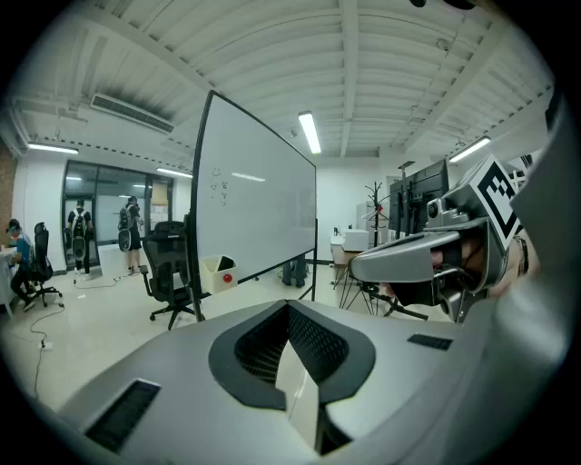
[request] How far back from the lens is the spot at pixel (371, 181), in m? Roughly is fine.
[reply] About 2.95 meters
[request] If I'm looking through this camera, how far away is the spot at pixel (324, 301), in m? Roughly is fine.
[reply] About 1.74 meters
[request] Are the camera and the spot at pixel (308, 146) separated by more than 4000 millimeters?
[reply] No
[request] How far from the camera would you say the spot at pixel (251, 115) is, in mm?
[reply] About 600 millimeters
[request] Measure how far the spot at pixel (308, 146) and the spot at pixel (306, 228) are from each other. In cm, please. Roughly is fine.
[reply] About 271 centimeters
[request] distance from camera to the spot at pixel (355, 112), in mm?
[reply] About 1740 millimeters
